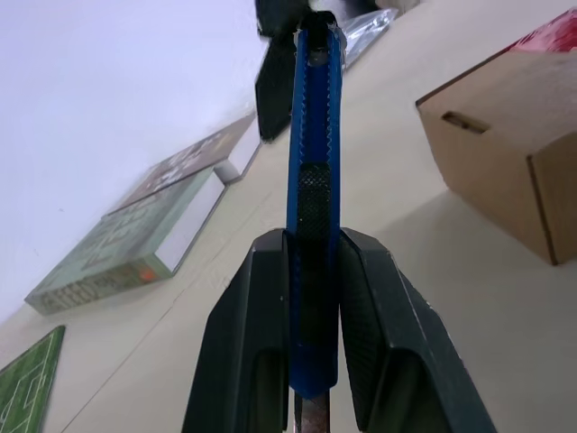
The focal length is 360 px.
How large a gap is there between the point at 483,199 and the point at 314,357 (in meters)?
0.131

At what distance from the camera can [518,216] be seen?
0.468 feet

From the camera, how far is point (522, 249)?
0.494ft

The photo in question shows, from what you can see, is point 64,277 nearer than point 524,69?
No

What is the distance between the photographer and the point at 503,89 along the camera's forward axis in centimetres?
15.2

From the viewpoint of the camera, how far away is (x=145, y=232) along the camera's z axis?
1.286ft

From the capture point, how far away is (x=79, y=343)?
0.331m

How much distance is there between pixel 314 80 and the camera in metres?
0.108

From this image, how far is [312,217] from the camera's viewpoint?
91mm

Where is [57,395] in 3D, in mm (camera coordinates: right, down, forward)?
(-181, 140, 274)

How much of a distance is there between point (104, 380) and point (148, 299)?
0.085m

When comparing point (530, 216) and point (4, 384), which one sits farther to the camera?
point (4, 384)

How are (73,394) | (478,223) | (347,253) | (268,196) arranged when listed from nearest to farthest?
(347,253)
(478,223)
(73,394)
(268,196)

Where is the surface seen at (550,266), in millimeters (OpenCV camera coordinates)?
(103, 19, 137)

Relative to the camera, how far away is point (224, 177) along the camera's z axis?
442 millimetres

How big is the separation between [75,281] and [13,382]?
0.110 m

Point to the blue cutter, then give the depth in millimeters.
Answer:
(315,179), 95 millimeters

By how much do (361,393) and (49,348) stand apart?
0.398 metres
